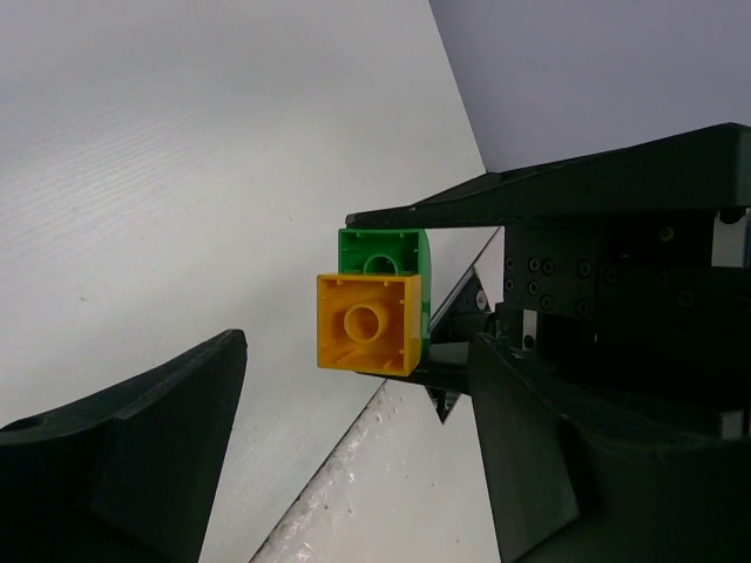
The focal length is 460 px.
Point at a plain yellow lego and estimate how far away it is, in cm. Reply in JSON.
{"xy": [369, 313], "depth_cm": 15.3}
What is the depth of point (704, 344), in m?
0.137
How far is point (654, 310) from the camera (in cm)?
14.9
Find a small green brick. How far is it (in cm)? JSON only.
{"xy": [369, 251], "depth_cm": 16.7}
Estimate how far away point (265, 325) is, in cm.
41.7
